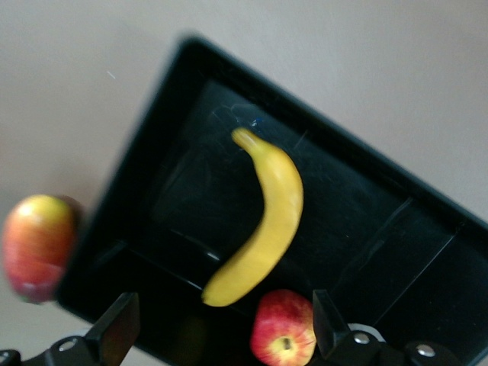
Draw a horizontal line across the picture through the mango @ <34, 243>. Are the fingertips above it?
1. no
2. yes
1
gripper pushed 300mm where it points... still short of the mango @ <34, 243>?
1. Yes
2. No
2
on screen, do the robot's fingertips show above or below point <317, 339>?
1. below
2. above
2
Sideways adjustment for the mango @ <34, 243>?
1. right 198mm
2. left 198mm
2
